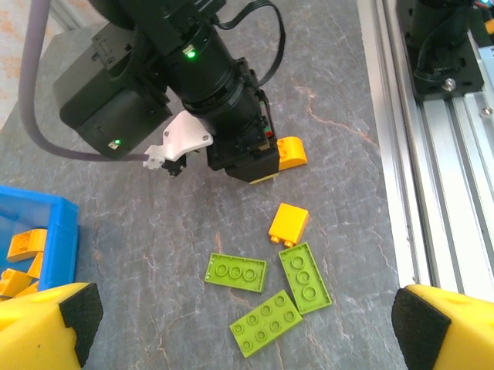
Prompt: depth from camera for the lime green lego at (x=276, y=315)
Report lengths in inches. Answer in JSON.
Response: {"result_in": 11.1}

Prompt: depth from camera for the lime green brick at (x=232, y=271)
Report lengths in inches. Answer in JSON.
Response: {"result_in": 12.8}

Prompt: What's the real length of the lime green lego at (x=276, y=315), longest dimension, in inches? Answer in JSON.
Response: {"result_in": 2.5}

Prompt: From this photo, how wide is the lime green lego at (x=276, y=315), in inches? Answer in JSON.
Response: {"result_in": 1.2}

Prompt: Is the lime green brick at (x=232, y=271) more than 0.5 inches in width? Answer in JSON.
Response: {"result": true}

